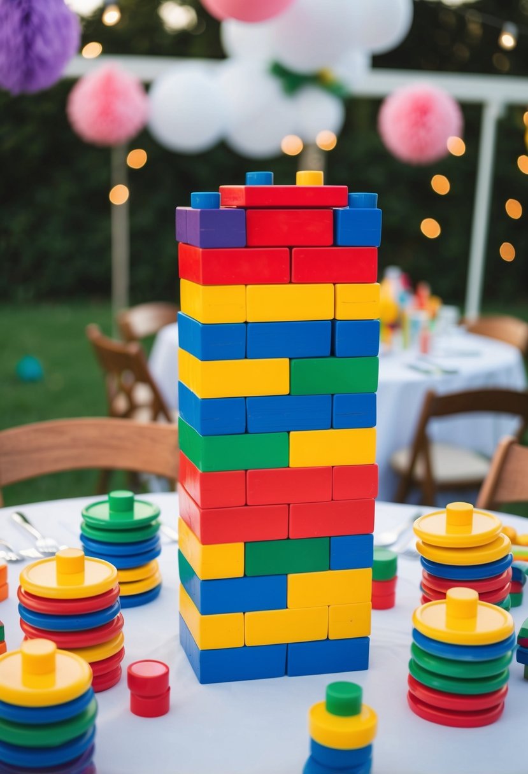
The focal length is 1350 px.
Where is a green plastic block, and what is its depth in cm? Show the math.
Pixel: (234, 450)
Endpoints: (179, 446), (289, 452)
Apparent size = √((289 − 179)² + (452 − 446)²) = 110 px
Physical size ≈ 13.3 cm
Distance from the camera = focal length × physical size / apparent size = 1350 × 13.3 / 110 = 163.2 cm
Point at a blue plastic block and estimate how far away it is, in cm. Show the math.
Pixel: (233, 660)
Endpoints: (186, 655), (285, 666)
Apparent size = √((285 − 186)² + (666 − 655)²) = 100 px
Physical size ≈ 12.5 cm
Distance from the camera = focal length × physical size / apparent size = 1350 × 12.5 / 100 = 168.8 cm
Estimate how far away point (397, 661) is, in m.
1.764
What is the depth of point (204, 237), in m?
1.608
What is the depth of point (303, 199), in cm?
163.6
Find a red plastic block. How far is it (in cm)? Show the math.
Pixel: (233, 522)
Endpoints: (179, 515), (287, 527)
Apparent size = √((287 − 179)² + (527 − 515)²) = 109 px
Physical size ≈ 13.3 cm
Distance from the camera = focal length × physical size / apparent size = 1350 × 13.3 / 109 = 164.7 cm
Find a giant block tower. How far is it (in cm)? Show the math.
Pixel: (276, 427)
Endpoints: (272, 675), (280, 187)
Apparent size = √((280 − 272)² + (675 − 187)²) = 488 px
Physical size ≈ 59.9 cm
Distance from the camera = focal length × physical size / apparent size = 1350 × 59.9 / 488 = 165.7 cm
